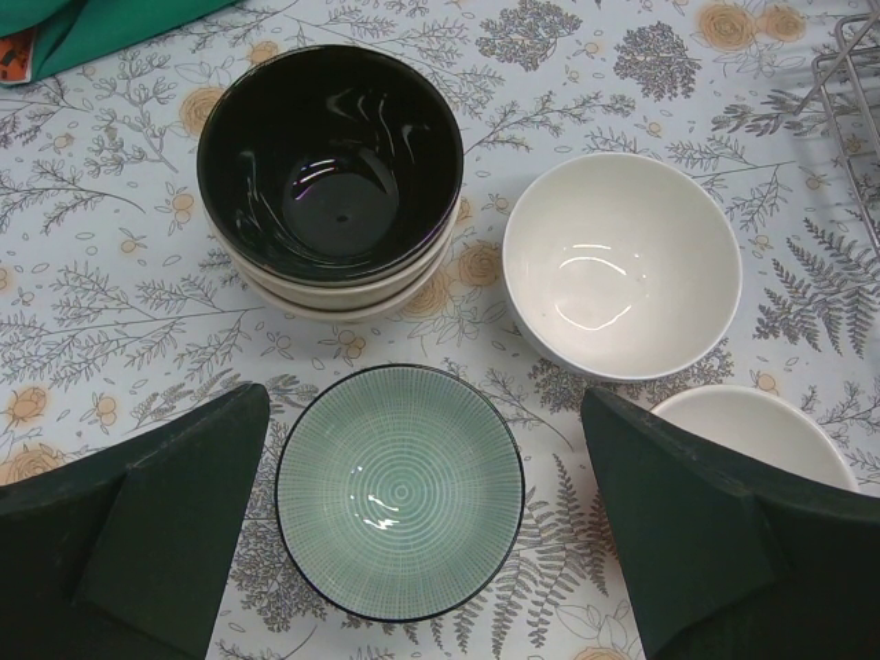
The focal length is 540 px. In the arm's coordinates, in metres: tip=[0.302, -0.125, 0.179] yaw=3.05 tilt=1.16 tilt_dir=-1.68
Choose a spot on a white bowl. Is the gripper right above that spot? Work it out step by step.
White bowl: pixel (624, 268)
Spot straight below the gripper: (413, 444)
Gap right in the image ≈ 0.118 m
Gap up in the image ≈ 0.098 m
Image right, in the arm's axes = (cos(yaw), sin(yaw)) = (cos(3.05), sin(3.05)) = (-0.996, 0.091)
Image up, in the arm's axes = (-sin(yaw), cos(yaw)) = (-0.091, -0.996)
Move = gap right * image right + gap up * image up = 0.118 * (-0.996, 0.091) + 0.098 * (-0.091, -0.996) = (-0.126, -0.087) m
Goal = tip + move = (0.302, -0.125) + (-0.126, -0.087) = (0.176, -0.212) m
Distance to move = sqrt((-0.126)^2 + (-0.087)^2) = 0.153 m
Lined up (within 0.02 m)? 0.153 >= 0.02, so no
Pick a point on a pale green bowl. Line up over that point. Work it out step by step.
Pale green bowl: pixel (399, 488)
Spot straight below the gripper: (413, 444)
Gap right in the image ≈ -0.008 m
Gap up in the image ≈ -0.023 m
Image right, in the arm's axes = (cos(yaw), sin(yaw)) = (cos(3.05), sin(3.05)) = (-0.996, 0.091)
Image up, in the arm's axes = (-sin(yaw), cos(yaw)) = (-0.091, -0.996)
Move = gap right * image right + gap up * image up = -0.008 * (-0.996, 0.091) + (-0.023) * (-0.091, -0.996) = (0.010, 0.022) m
Goal = tip + move = (0.302, -0.125) + (0.010, 0.022) = (0.312, -0.103) m
Distance to move = sqrt(0.010^2 + 0.022^2) = 0.024 m
Lined up before the move (within 0.02 m)? 0.024 >= 0.02, so no
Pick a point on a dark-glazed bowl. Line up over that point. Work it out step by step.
Dark-glazed bowl: pixel (332, 161)
Spot straight below the gripper: (413, 444)
Gap right in the image ≈ -0.044 m
Gap up in the image ≈ 0.133 m
Image right, in the arm's axes = (cos(yaw), sin(yaw)) = (cos(3.05), sin(3.05)) = (-0.996, 0.091)
Image up, in the arm's axes = (-sin(yaw), cos(yaw)) = (-0.091, -0.996)
Move = gap right * image right + gap up * image up = -0.044 * (-0.996, 0.091) + 0.133 * (-0.091, -0.996) = (0.032, -0.136) m
Goal = tip + move = (0.302, -0.125) + (0.032, -0.136) = (0.334, -0.261) m
Distance to move = sqrt(0.032^2 + (-0.136)^2) = 0.140 m
Lined up before the move (within 0.02 m)? 0.140 >= 0.02, so no
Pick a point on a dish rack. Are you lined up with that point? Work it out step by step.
Dish rack: pixel (844, 68)
Spot straight below the gripper: (413, 444)
Gap right in the image ≈ 0.290 m
Gap up in the image ≈ 0.255 m
Image right, in the arm's axes = (cos(yaw), sin(yaw)) = (cos(3.05), sin(3.05)) = (-0.996, 0.091)
Image up, in the arm's axes = (-sin(yaw), cos(yaw)) = (-0.091, -0.996)
Move = gap right * image right + gap up * image up = 0.290 * (-0.996, 0.091) + 0.255 * (-0.091, -0.996) = (-0.312, -0.228) m
Goal = tip + move = (0.302, -0.125) + (-0.312, -0.228) = (-0.010, -0.353) m
Distance to move = sqrt((-0.312)^2 + (-0.228)^2) = 0.386 m
Lined up (within 0.02 m)? 0.386 >= 0.02, so no
